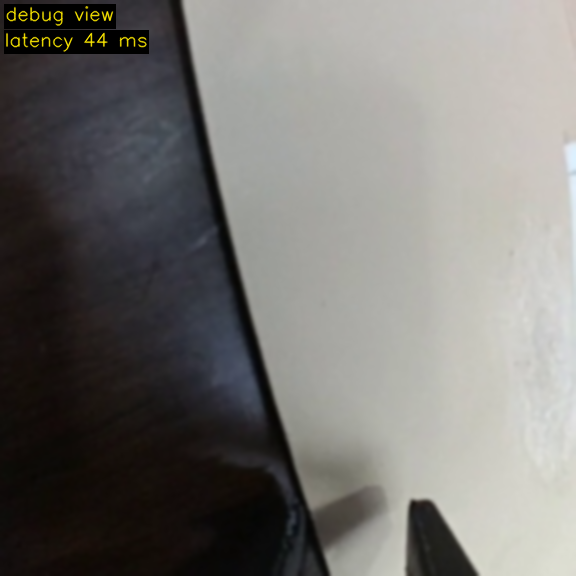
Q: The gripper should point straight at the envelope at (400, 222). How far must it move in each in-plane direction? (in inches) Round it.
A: 0 inches right; 2 inches up
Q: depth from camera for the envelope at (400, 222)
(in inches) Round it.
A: 4 inches
